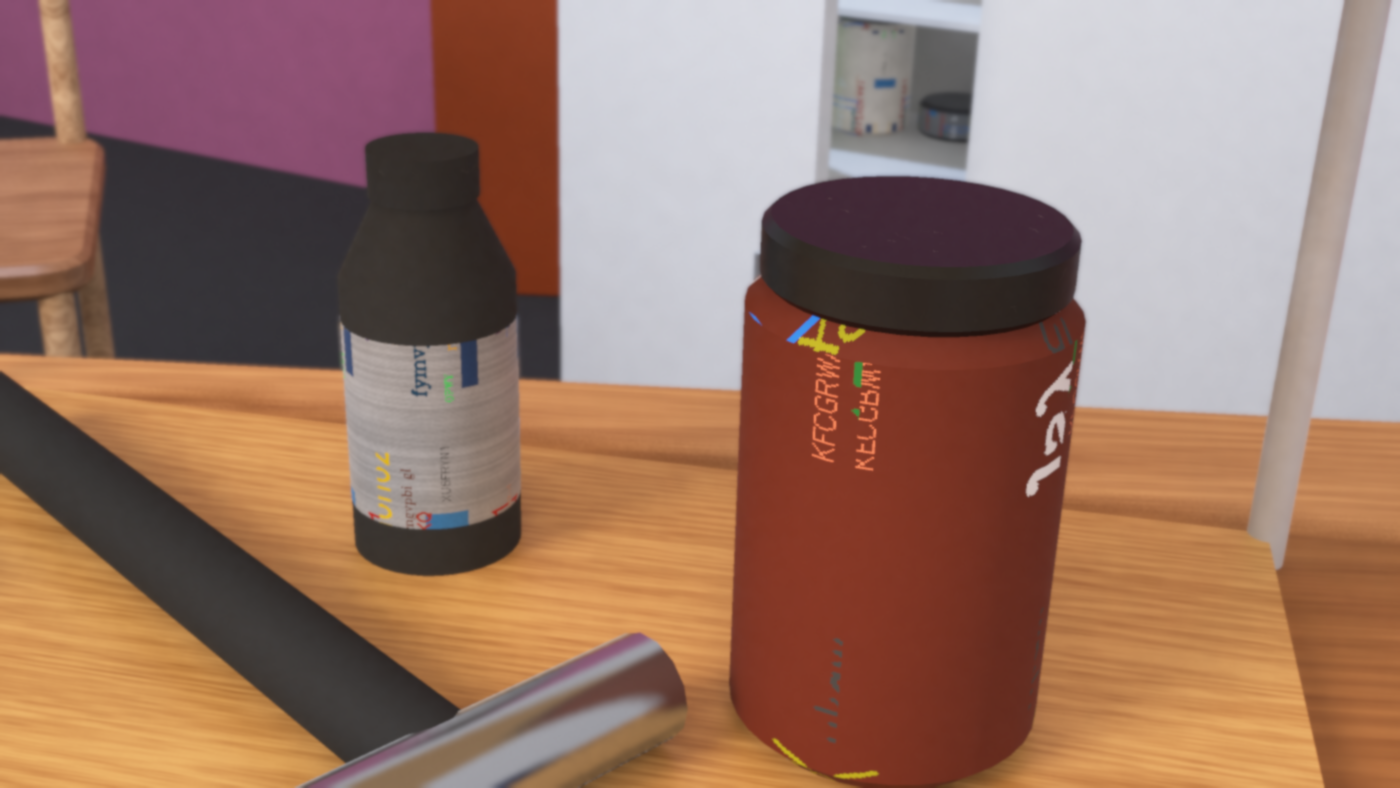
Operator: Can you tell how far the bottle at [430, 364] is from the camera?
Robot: Approximately 432 millimetres
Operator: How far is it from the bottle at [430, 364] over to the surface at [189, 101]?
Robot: Approximately 3049 millimetres
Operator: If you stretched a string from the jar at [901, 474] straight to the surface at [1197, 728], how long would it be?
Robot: Approximately 122 millimetres
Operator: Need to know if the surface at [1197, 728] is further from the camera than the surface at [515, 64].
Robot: No
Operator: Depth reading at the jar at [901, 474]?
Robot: Approximately 336 millimetres
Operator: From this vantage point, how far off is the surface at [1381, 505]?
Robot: Approximately 536 millimetres
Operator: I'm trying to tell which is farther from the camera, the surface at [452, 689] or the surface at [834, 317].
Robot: The surface at [452, 689]
